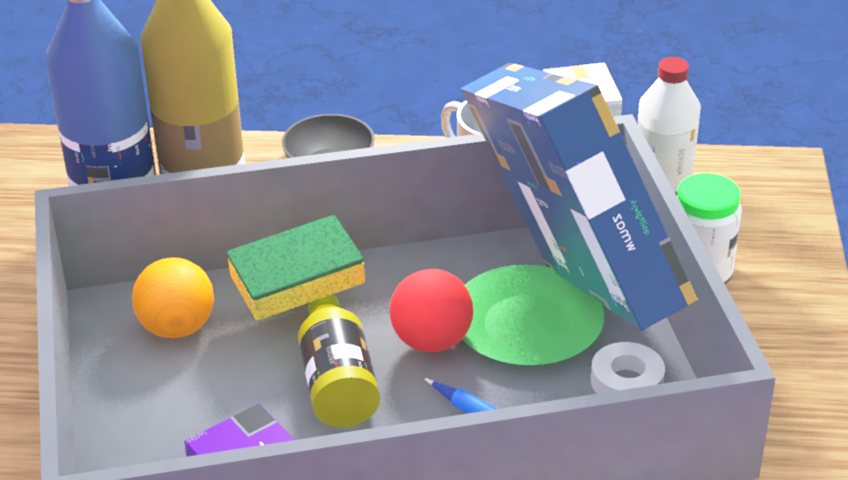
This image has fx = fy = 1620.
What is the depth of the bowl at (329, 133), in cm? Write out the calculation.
Actual size ≈ 9.7 cm
Endpoints: (282, 139), (369, 128)
Apparent size = sqrt((369 - 282)^2 + (139 - 128)^2) = 88 px
Distance = focal length * actual size / apparent size = 1620 * 9.7 / 88 = 178.6 cm
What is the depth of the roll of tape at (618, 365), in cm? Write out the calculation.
Actual size ≈ 6.7 cm
Endpoints: (591, 370), (661, 359)
Apparent size = sqrt((661 - 591)^2 + (370 - 359)^2) = 71 px
Distance = focal length * actual size / apparent size = 1620 * 6.7 / 71 = 152.9 cm
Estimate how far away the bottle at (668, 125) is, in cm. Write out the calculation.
Actual size ≈ 6.0 cm
Endpoints: (638, 122), (697, 128)
Apparent size = sqrt((697 - 638)^2 + (128 - 122)^2) = 59 px
Distance = focal length * actual size / apparent size = 1620 * 6.0 / 59 = 164.7 cm
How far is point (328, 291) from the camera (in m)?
1.540
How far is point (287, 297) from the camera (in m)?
1.521
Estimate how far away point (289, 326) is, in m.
1.581
